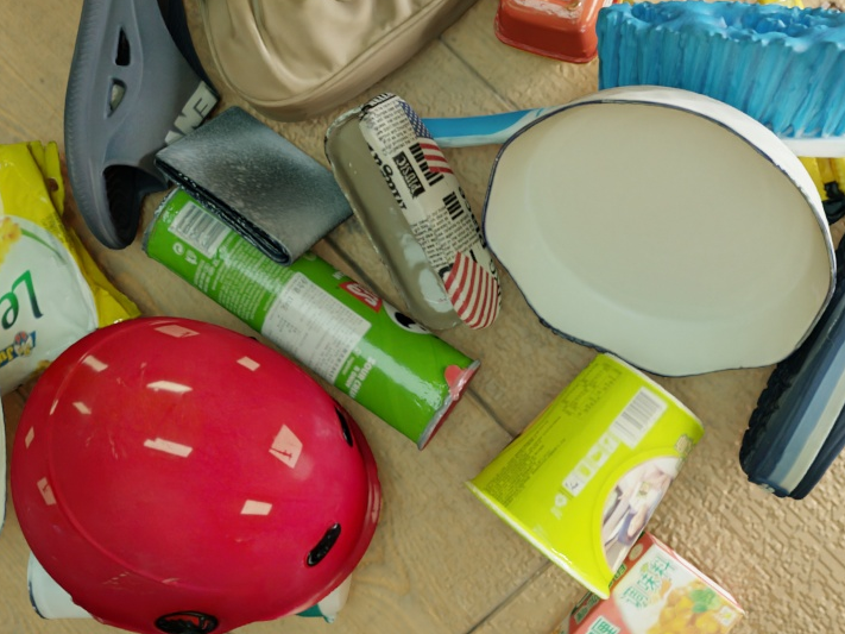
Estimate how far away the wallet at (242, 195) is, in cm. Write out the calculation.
Opposite edges: (192, 130), (326, 235)
Actual size across the line of sight ≈ 11.5 cm
Apparent size = √((326 - 192)² + (235 - 130)²) = 170 px
Focal length ≈ 1090 px
Depth = focal length × actual size / apparent size = 1090 × 11.5 / 170 = 73.7 cm
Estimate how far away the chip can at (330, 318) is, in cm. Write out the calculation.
Opposite edges: (156, 209), (453, 408)
Actual size across the line of sight ≈ 24.2 cm
Apparent size = √((453 - 156)² + (408 - 209)²) = 358 px
Depth = focal length × actual size / apparent size = 1090 × 24.2 / 358 = 73.7 cm
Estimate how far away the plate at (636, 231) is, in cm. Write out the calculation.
Opposite edges: (483, 231), (830, 231)
Actual size across the line of sight ≈ 20.5 cm
Apparent size = 830 - 483 = 347 px
Depth = focal length × actual size / apparent size = 1090 × 20.5 / 347 = 64.4 cm
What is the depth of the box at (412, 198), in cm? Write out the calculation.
Opposite edges: (360, 105), (482, 329)
Actual size across the line of sight ≈ 16.4 cm
Apparent size = √((482 - 360)² + (329 - 105)²) = 255 px
Depth = focal length × actual size / apparent size = 1090 × 16.4 / 255 = 70.1 cm
